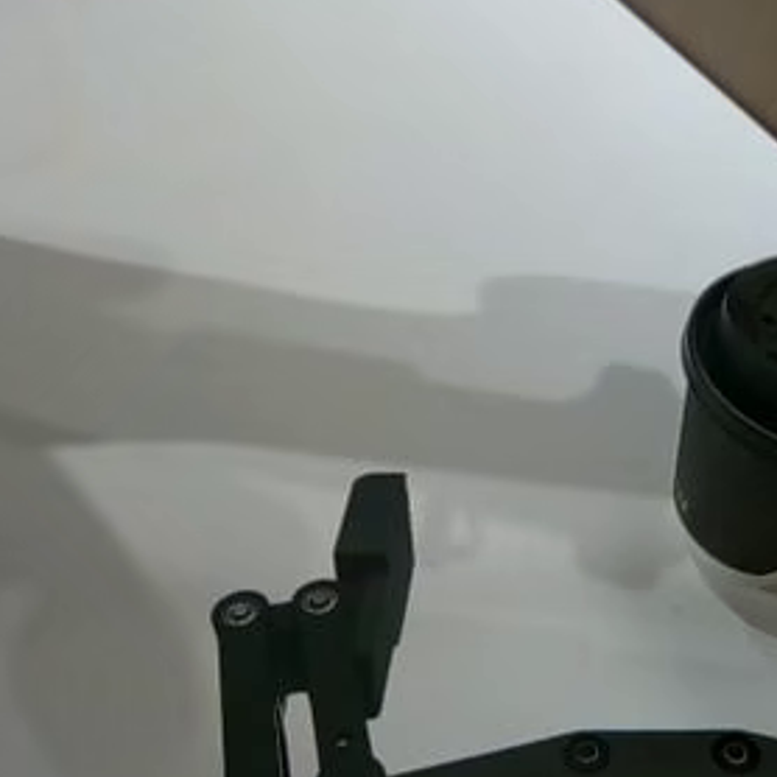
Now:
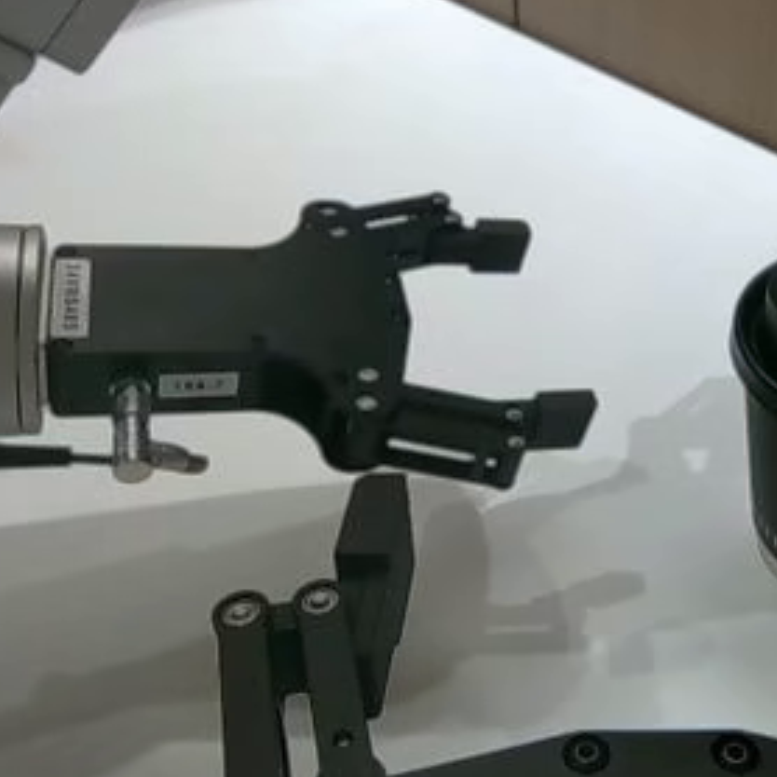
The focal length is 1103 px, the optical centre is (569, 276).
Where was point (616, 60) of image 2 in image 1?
[660, 17]
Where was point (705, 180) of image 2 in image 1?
[709, 157]
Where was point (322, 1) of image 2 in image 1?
out of view
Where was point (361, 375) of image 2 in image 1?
moved
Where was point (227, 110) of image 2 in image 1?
out of view
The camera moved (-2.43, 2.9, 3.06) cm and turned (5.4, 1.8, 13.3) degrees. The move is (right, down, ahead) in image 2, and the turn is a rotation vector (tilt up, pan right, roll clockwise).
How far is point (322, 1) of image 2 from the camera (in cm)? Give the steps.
In image 1: out of view, so can't triangulate
Estimated depth: about 78.4 cm
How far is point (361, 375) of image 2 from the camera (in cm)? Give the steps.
In image 1: it moved, so can't triangulate
Estimated depth: about 30.2 cm
